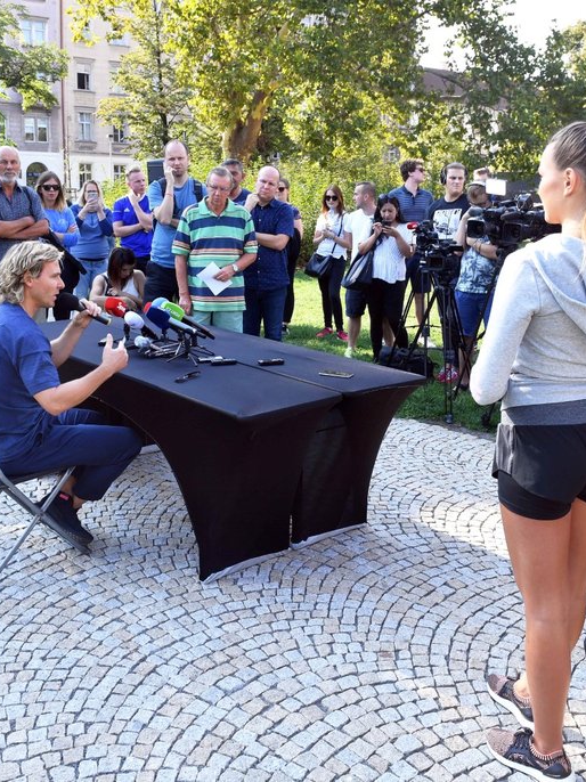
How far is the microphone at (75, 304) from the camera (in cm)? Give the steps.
Edges: (53, 310), (108, 317)
Physical span across the line of sight ~ 31.3 cm
Span in the image = sqrt((108 - 53)**2 + (317 - 310)**2) = 55 px
Focal length ~ 810 px
Distance from the camera = focal length * physical span / span in the image = 810 * 31.3 / 55 = 461.0 cm
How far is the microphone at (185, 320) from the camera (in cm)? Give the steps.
Edges: (159, 297), (209, 338)
Physical span across the line of sight ~ 35.5 cm
Span in the image = sqrt((209 - 159)**2 + (338 - 297)**2) = 65 px
Distance from the camera = focal length * physical span / span in the image = 810 * 35.5 / 65 = 442.4 cm
